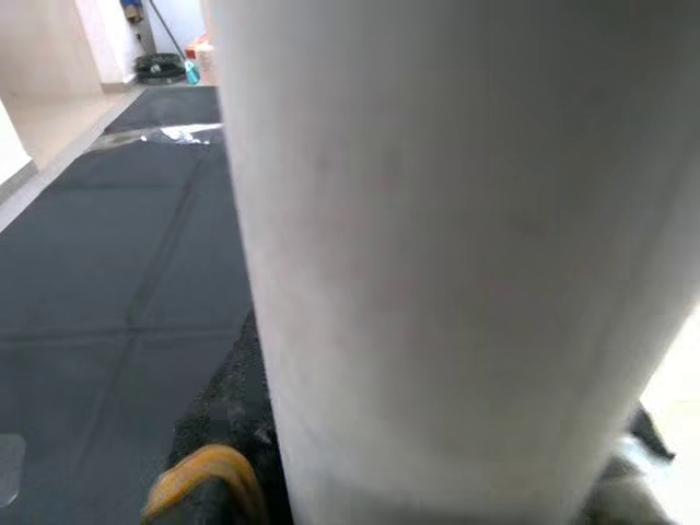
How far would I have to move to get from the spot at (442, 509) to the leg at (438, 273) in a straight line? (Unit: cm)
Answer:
About 4.0 cm.
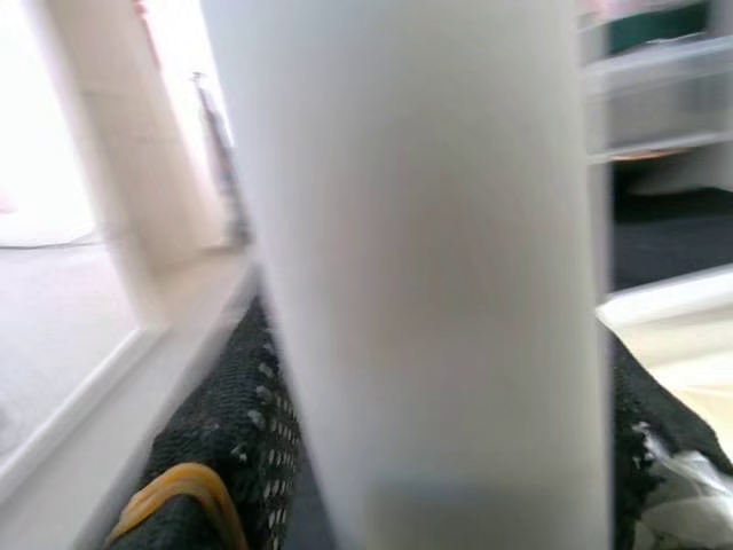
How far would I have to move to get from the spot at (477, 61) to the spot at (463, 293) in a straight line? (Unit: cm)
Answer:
About 2.8 cm.
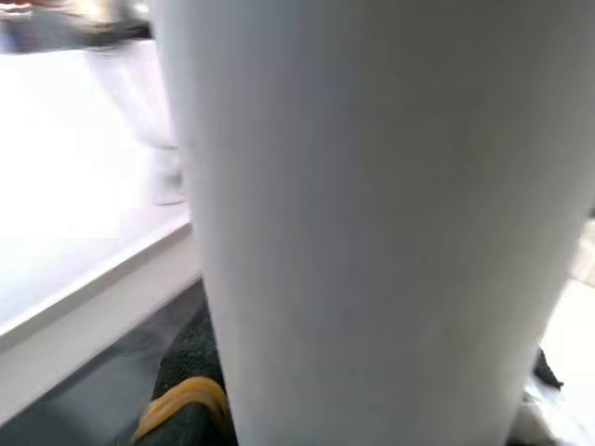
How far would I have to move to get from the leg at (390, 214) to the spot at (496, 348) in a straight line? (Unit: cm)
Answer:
About 3.0 cm.
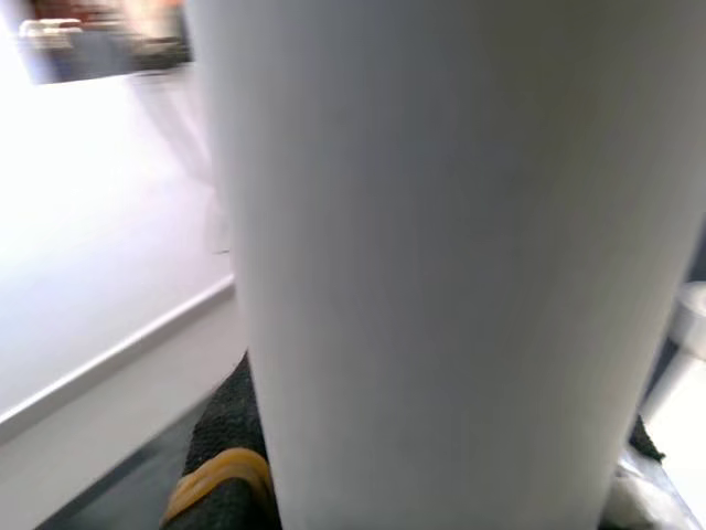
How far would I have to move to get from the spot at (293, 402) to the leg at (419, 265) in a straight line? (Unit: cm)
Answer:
About 2.8 cm.
